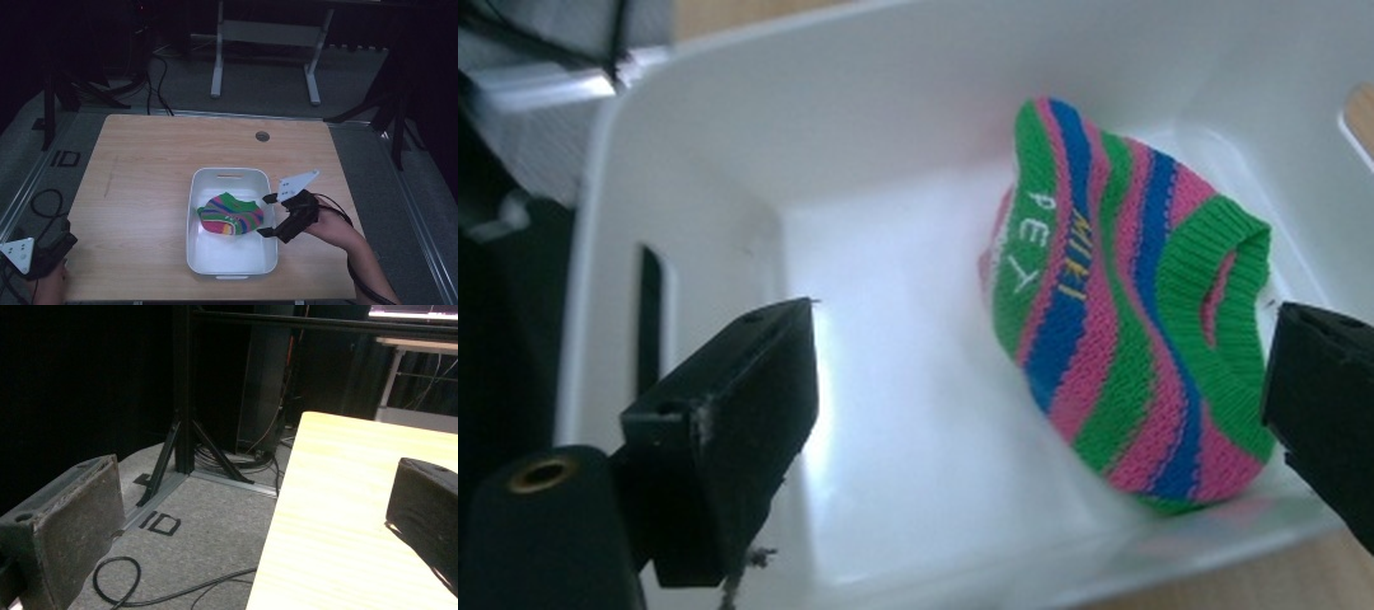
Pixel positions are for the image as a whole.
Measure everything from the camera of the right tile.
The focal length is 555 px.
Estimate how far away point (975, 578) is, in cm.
20.4
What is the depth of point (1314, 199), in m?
0.249
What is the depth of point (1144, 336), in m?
0.194
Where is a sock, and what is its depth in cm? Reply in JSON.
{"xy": [1125, 316], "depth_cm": 19.4}
